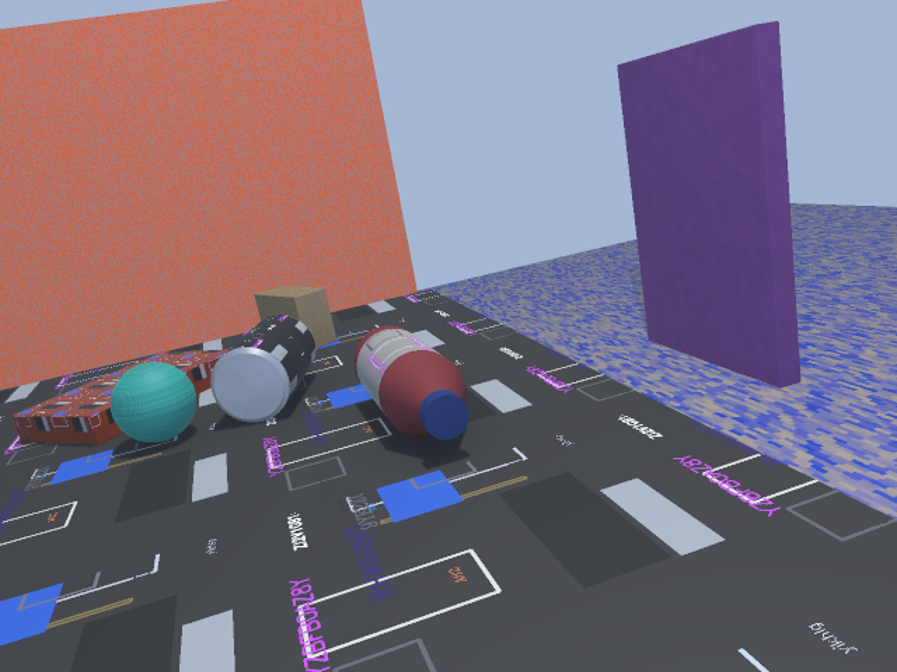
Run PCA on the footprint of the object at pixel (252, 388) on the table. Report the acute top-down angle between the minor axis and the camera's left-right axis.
About 4 degrees.
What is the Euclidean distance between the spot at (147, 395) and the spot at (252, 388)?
About 81mm.
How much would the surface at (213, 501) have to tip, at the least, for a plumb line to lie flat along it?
About 90 degrees.
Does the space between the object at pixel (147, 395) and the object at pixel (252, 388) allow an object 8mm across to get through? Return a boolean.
True
